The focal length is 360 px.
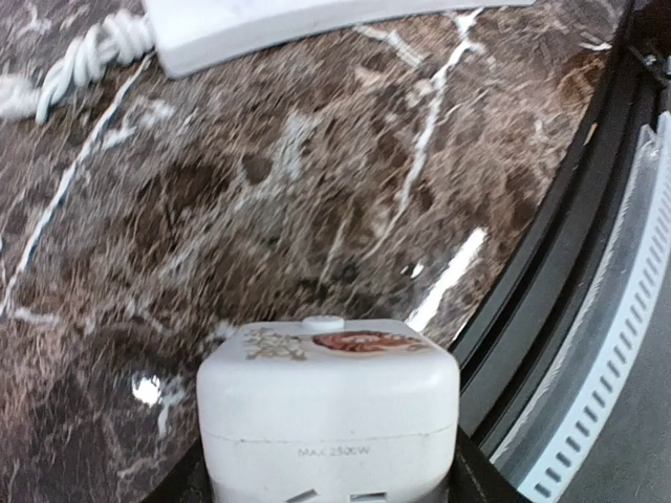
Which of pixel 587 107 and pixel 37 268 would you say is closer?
pixel 37 268

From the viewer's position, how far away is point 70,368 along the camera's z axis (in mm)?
140

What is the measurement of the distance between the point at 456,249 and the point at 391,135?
69mm

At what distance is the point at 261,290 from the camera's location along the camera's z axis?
160 millimetres

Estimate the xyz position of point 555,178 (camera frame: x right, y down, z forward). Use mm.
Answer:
(144, -47, 192)

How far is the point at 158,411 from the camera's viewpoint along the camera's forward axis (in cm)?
14.3

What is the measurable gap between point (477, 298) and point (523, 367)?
1.88 inches

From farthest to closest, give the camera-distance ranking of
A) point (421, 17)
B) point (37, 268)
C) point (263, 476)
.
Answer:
point (421, 17) → point (37, 268) → point (263, 476)

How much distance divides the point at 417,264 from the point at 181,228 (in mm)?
114

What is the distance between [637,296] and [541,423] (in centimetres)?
11.8

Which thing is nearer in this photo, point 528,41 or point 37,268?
point 37,268

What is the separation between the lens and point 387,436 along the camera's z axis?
64 mm

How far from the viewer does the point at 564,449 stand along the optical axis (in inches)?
6.18

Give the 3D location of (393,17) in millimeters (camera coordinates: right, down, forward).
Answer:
(44, -155, 199)

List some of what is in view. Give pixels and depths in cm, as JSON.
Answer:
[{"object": "white plug adapter", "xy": [327, 389], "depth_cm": 6.4}]

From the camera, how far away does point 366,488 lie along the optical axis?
6.3 cm

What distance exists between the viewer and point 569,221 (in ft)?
0.61

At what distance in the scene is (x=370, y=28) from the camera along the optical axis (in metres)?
0.20
